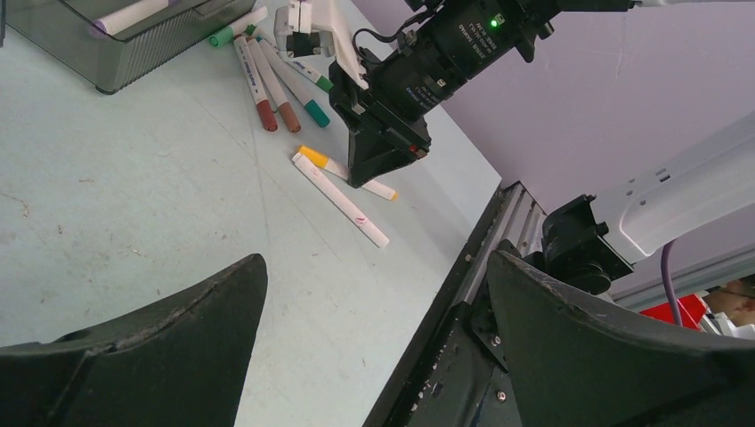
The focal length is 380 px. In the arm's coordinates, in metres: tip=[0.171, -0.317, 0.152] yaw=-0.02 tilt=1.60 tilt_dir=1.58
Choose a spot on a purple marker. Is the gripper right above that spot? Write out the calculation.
Purple marker: at (114, 22)
Where the gripper would land: (231, 368)
Offset right in the image ≈ -0.161 m
Offset up in the image ≈ 0.214 m
Image right, in the arm's axes = (cos(yaw), sin(yaw)) = (cos(-0.02), sin(-0.02)) = (1.000, -0.020)
Image up, in the arm's axes = (-sin(yaw), cos(yaw)) = (0.020, 1.000)
Move = offset right * image right + offset up * image up = -0.161 * (1.000, -0.020) + 0.214 * (0.020, 1.000) = (-0.157, 0.217) m
Target = tip + move = (0.171, -0.317) + (-0.157, 0.217) = (0.014, -0.100) m
Length of the move = sqrt((-0.157)^2 + 0.217^2) = 0.268 m
Lined up (within 0.02 m)? 0.268 >= 0.02, so no
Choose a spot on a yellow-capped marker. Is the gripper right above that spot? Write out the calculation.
Yellow-capped marker: at (323, 162)
Where the gripper would land: (231, 368)
Offset right in the image ≈ 0.035 m
Offset up in the image ≈ 0.208 m
Image right, in the arm's axes = (cos(yaw), sin(yaw)) = (cos(-0.02), sin(-0.02)) = (1.000, -0.020)
Image up, in the arm's axes = (-sin(yaw), cos(yaw)) = (0.020, 1.000)
Move = offset right * image right + offset up * image up = 0.035 * (1.000, -0.020) + 0.208 * (0.020, 1.000) = (0.039, 0.207) m
Target = tip + move = (0.171, -0.317) + (0.039, 0.207) = (0.210, -0.110) m
Length of the move = sqrt(0.039^2 + 0.207^2) = 0.211 m
Lined up (within 0.02 m)? 0.211 >= 0.02, so no
